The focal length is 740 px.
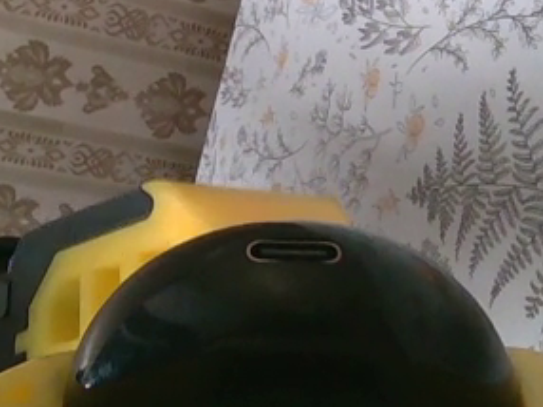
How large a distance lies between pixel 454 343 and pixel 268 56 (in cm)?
51.8

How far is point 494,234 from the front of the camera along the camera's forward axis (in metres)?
0.32

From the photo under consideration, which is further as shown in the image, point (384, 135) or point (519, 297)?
point (384, 135)

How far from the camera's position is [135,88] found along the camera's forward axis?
72.6 cm

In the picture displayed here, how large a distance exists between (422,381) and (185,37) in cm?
68.4

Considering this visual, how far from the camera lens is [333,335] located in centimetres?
7.6

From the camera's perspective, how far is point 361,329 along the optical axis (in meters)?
0.08

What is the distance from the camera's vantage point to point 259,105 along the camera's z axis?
22.88 inches

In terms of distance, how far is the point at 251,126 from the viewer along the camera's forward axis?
59.2 centimetres

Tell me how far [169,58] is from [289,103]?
0.24m

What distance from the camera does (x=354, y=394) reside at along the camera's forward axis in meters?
0.07

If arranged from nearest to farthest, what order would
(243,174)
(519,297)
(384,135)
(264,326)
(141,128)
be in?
(264,326), (519,297), (384,135), (243,174), (141,128)

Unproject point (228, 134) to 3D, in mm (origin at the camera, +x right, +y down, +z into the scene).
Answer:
(-36, -60, 635)

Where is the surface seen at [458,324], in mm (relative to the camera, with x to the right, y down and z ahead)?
(20, 13, 80)

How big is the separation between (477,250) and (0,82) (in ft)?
1.67

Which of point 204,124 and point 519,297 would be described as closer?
point 519,297

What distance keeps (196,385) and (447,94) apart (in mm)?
310

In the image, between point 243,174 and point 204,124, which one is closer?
point 243,174

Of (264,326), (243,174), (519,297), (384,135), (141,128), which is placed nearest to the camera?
(264,326)

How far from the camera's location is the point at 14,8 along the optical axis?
66.4 centimetres

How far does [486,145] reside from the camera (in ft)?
1.09

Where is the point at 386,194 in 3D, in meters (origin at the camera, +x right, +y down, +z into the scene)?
(0.062, -0.005, 0.400)

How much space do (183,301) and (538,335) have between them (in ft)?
0.80
